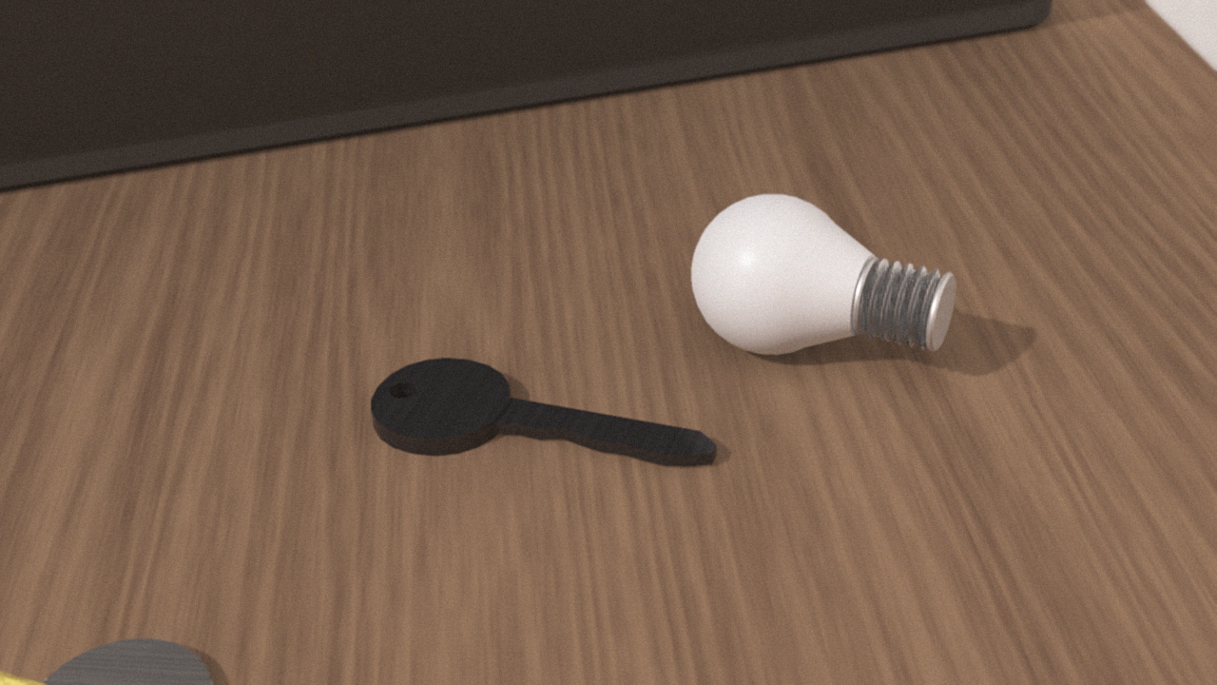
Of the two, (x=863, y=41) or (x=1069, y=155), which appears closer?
(x=1069, y=155)

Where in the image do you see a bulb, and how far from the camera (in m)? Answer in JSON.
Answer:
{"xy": [809, 283], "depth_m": 0.221}

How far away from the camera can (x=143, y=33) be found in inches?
10.67

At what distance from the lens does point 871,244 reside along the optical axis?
263 mm

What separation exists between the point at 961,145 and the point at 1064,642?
0.130 m

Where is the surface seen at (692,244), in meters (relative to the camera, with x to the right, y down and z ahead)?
(0.014, -0.017, 0.264)

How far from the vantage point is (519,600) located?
0.193 m

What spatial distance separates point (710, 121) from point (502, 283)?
69mm

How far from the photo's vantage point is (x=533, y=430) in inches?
8.62

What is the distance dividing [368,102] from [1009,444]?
0.144m

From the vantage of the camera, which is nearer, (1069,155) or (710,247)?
(710,247)

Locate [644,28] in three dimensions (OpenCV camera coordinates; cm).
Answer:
(0.7, -6.1, 30.3)

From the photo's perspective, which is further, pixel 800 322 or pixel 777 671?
pixel 800 322

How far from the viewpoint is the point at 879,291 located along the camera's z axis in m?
0.221

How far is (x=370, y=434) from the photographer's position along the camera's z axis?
0.732 ft

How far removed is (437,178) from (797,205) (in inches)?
3.38

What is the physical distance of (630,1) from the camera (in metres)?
0.297

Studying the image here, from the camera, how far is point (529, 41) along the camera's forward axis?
298 mm
